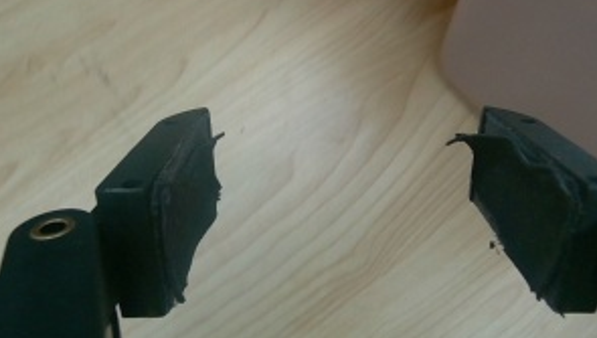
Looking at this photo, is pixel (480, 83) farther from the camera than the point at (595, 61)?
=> yep
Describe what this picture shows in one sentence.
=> Two black gripper fingers with ragged dark pads are open above a light wood-grain surface, with part of a smooth pinkish object at the top right.
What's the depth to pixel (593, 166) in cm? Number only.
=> 7.8
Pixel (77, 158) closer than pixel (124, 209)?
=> nope
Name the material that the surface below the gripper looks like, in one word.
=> Wood
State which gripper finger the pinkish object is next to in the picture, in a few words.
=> The right finger
